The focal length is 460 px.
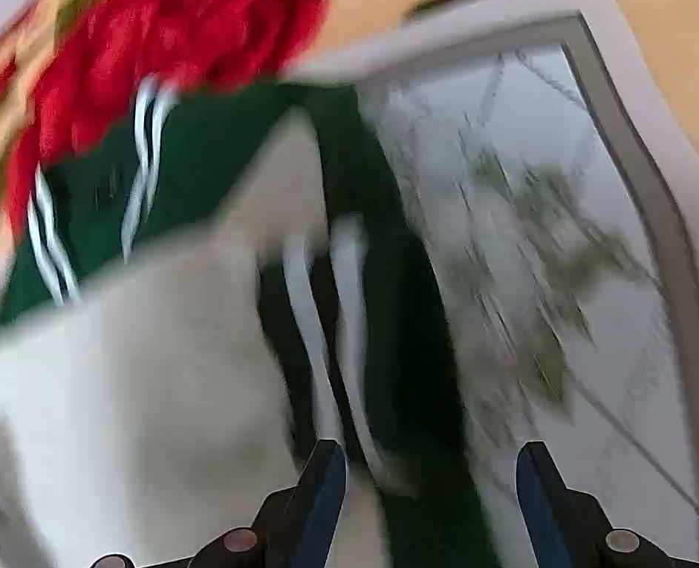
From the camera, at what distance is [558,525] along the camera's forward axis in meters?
0.07

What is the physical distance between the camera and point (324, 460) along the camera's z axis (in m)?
0.10

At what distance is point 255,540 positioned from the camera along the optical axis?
0.07 metres

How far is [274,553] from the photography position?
0.07 meters

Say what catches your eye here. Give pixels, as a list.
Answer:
- striped cuff [322, 336]
